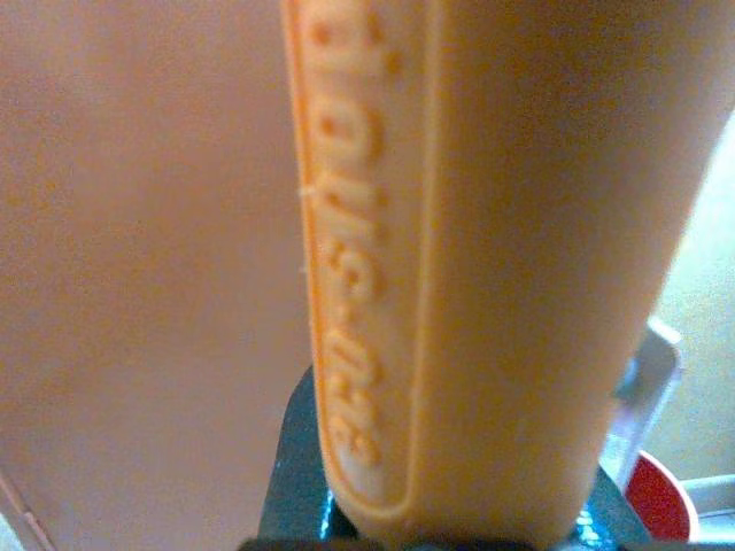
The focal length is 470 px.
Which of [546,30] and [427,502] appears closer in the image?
[546,30]

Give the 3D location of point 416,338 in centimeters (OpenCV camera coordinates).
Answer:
(0.5, 0.8, 5.6)

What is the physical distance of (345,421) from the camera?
0.067 m

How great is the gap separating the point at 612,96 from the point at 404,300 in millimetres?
30

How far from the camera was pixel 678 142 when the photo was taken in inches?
1.85

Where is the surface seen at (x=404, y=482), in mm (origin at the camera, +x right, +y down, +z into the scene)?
(5, 28, 64)

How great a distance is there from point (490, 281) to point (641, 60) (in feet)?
0.082

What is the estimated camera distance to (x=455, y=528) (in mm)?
64

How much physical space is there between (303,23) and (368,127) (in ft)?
0.044

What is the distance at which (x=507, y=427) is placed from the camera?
59 mm

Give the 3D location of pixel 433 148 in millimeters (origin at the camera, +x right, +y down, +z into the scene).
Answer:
(6, -13, 48)

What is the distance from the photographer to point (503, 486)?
0.062 meters

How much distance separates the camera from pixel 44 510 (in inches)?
30.69

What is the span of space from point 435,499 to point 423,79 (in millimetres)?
53

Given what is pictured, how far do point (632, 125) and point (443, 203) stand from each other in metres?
0.020

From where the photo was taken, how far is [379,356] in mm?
60

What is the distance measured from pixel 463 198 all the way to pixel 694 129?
0.024m

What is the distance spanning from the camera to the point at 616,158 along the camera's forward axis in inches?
1.82

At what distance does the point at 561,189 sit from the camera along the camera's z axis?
4.7cm
